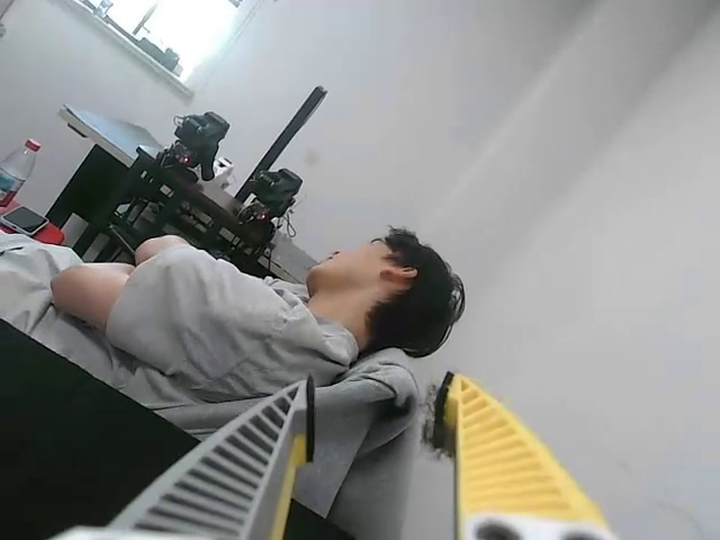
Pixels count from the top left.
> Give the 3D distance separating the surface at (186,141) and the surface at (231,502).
Estimated: 107.5 cm.
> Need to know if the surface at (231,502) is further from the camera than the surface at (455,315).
no
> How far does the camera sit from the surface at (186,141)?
106.5 cm from the camera.
